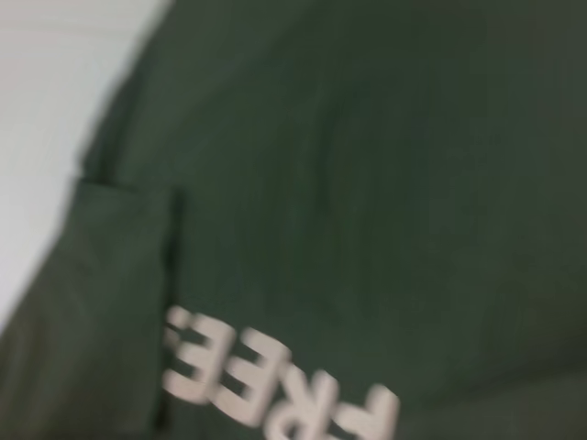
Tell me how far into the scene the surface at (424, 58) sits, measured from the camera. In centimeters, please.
39.4
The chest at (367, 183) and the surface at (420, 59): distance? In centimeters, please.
10.1
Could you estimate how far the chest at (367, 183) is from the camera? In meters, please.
0.369
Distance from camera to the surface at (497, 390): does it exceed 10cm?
yes
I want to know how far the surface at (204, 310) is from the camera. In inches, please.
14.9
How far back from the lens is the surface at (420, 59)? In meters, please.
0.394
